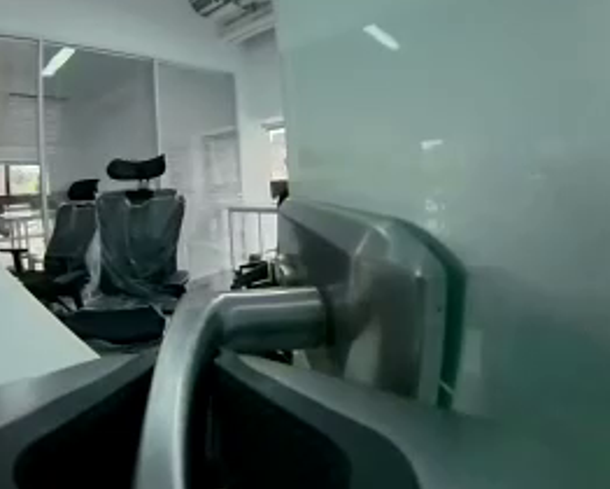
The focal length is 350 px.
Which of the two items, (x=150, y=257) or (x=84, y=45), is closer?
(x=150, y=257)

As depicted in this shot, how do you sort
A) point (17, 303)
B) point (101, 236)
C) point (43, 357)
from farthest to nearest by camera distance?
point (101, 236), point (17, 303), point (43, 357)

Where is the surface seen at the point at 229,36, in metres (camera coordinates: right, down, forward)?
(-0.864, -2.693, 4.000)

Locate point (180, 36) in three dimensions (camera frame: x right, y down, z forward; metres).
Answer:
(-1.342, -2.421, 3.448)

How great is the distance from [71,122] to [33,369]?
9.809 ft

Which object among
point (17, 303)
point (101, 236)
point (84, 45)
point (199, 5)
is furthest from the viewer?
point (199, 5)

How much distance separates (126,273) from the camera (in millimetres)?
1686

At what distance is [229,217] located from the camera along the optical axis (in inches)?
171.69

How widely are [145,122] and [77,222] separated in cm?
149.1

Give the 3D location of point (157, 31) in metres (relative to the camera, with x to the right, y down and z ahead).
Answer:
(-1.517, -2.338, 3.163)

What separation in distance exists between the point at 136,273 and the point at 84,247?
0.893 metres

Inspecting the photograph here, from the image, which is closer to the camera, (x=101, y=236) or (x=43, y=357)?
(x=43, y=357)

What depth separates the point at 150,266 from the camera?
1697mm

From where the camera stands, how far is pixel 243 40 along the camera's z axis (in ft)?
14.182

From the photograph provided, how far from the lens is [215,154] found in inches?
163.00

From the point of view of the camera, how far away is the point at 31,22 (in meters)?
2.047

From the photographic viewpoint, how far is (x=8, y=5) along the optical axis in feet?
6.018

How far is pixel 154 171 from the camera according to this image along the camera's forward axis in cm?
176.4

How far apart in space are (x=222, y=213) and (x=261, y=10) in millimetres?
2609

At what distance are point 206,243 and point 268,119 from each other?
1845 mm

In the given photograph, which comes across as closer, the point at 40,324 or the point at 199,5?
the point at 40,324

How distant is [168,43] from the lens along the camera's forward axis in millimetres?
3329

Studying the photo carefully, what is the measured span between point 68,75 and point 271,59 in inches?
103.41
